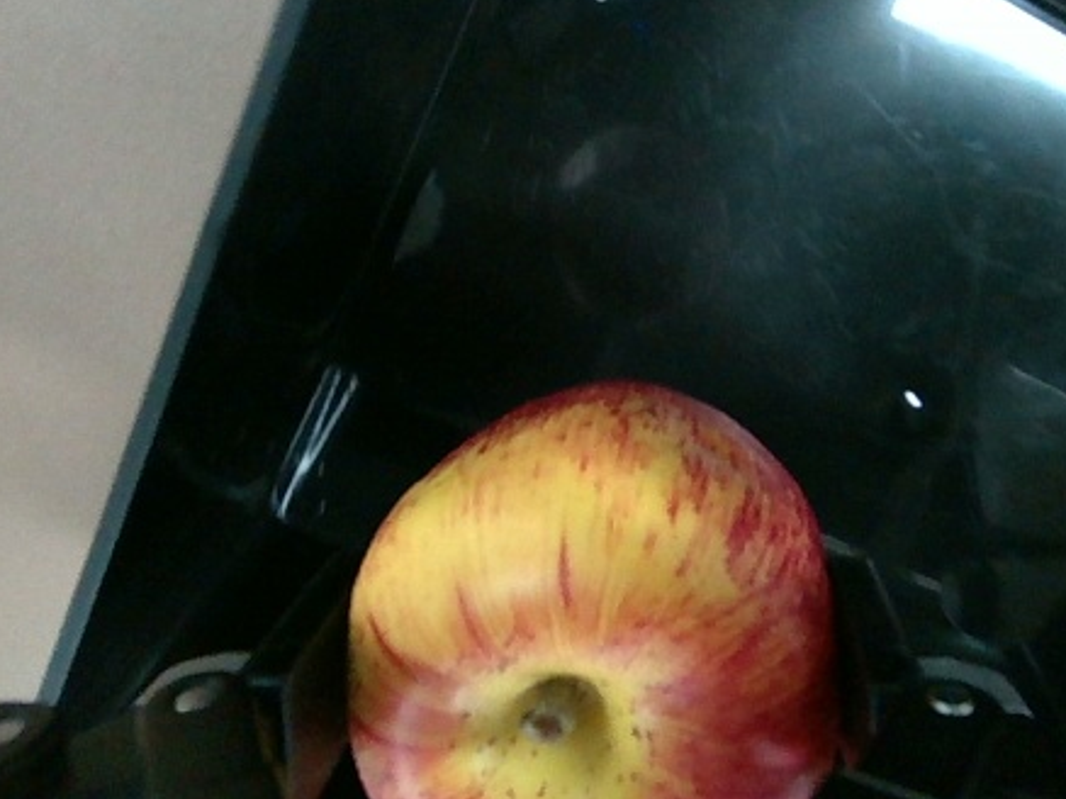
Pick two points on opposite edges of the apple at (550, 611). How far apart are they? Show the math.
Actual span ≈ 6.5 cm
Endpoints: (351, 611), (831, 611)
Apparent span = 831 - 351 = 480 px
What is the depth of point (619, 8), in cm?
22.6
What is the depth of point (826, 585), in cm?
13.3
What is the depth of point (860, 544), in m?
0.275
